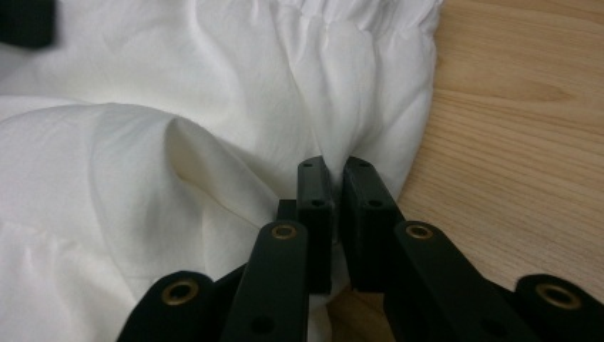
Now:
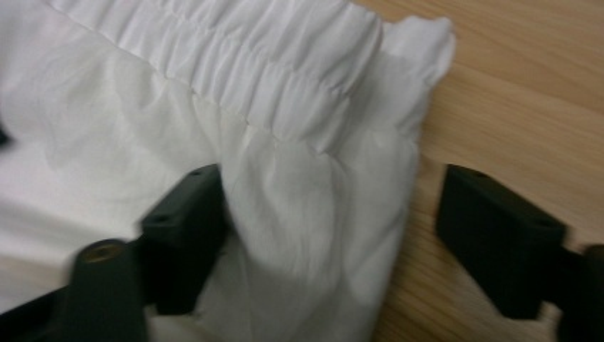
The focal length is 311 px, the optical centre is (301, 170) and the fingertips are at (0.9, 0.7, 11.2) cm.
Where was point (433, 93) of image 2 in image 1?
[442, 9]
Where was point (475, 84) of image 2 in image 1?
[473, 10]
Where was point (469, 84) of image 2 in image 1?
[469, 10]
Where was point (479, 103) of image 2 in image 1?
[477, 20]
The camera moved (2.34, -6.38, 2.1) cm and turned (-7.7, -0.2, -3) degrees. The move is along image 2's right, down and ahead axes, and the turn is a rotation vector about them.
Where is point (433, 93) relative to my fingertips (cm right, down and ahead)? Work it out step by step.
In image 1: (442, 9)
Lens distortion: small
Without the rotation = (442, 9) rotated by (7.7, 0.2, 3) degrees = (465, -40)
Parallax in y = -40 - 93 = -133 px
Pixels from centre = -40 - 170 = -210 px
Depth = (focal length · move down - pixels from centre · move ahead) / parallax = (311 · (-6.38) - (-210) · 2.1) / (-133) = (-1984.18 - (-441)) / (-133) = -1543.18 / (-133) = 11.6 cm
Right of the camera = (x - centre x) · depth / focal length = (433 - 301) · 11.6 / 311 = 4.9 cm
Down from the camera = (y - centre y) · depth / focal length = (93 - 170) · 11.6 / 311 = -2.9 cm
Offset = (right, down, depth) - fingertips = (4.9, -2.9, 11.6) - (0.9, 0.7, 11.2) = (4.0, -3.6, 0.4) cm
Would closing now pinch that exact spot? no
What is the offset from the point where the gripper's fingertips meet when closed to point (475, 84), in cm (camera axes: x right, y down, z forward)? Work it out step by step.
In image 1: (473, 10)
Lens distortion: small
Without the rotation = (473, 10) rotated by (7.7, 0.2, 3) degrees = (499, -37)
Parallax in y = -37 - 84 = -121 px
Pixels from centre = -37 - 170 = -207 px
Depth = (focal length · move down - pixels from centre · move ahead) / parallax = (311 · (-6.38) - (-207) · 2.1) / (-121) = (-1984.18 - (-434.7)) / (-121) = -1549.48 / (-121) = 12.8 cm
Right of the camera = (x - centre x) · depth / focal length = (475 - 301) · 12.8 / 311 = 7.2 cm
Down from the camera = (y - centre y) · depth / focal length = (84 - 170) · 12.8 / 311 = -3.5 cm
Offset = (right, down, depth) - fingertips = (7.2, -3.5, 12.8) - (0.9, 0.7, 11.2) = (6.3, -4.2, 1.6) cm
Would closing now pinch that exact spot? no
